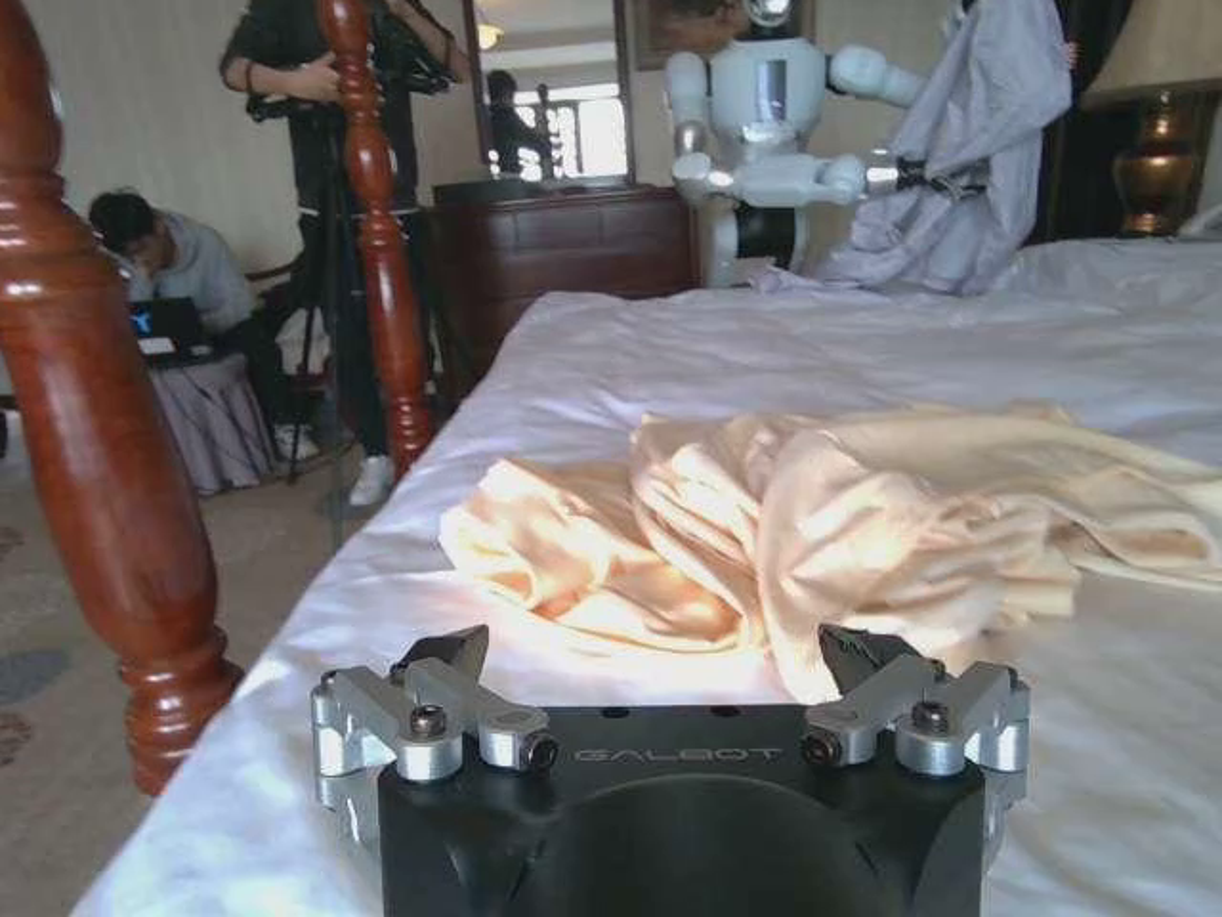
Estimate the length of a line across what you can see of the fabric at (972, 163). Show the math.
True size ≈ 29.4 cm
Opposite edges: (903, 122), (1035, 200)
Apparent size = √((1035 - 903)² + (200 - 122)²) = 153 px
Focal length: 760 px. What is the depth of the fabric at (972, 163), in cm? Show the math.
Distance from the camera = focal length · true size / apparent size = 760 · 29.4 / 153 = 146.0 cm
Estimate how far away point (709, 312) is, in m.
1.49
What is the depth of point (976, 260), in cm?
146.9
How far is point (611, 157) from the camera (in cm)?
347.9
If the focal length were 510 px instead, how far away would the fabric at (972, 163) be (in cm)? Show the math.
Distance from the camera = focal length · true size / apparent size = 510 · 29.4 / 153 = 98.0 cm
